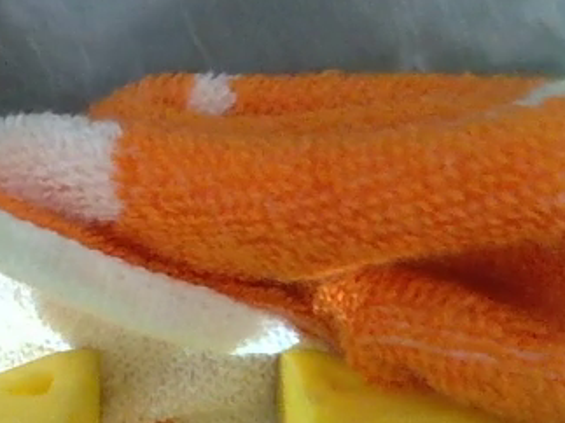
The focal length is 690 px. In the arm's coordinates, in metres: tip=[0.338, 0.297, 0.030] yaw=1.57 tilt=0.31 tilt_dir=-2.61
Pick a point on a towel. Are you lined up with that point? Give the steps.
Towel: pixel (513, 247)
Going straight down, the gripper lands at: (190, 380)
Error right in the image: about 0.037 m
Error up in the image: about 0.025 m
Image right, in the arm's axes = (cos(yaw), sin(yaw)) = (cos(1.57), sin(1.57)) = (0.001, 1.000)
Image up, in the arm's axes = (-sin(yaw), cos(yaw)) = (-1.000, 0.001)
Move = error right * image right + error up * image up = 0.037 * (0.001, 1.000) + 0.025 * (-1.000, 0.001) = (-0.025, 0.037) m
Goal = tip + move = (0.338, 0.297) + (-0.025, 0.037) = (0.313, 0.334) m
Length of the move = sqrt((-0.025)^2 + 0.037^2) = 0.045 m
Lined up (within 0.02 m)? 0.045 >= 0.02, so no
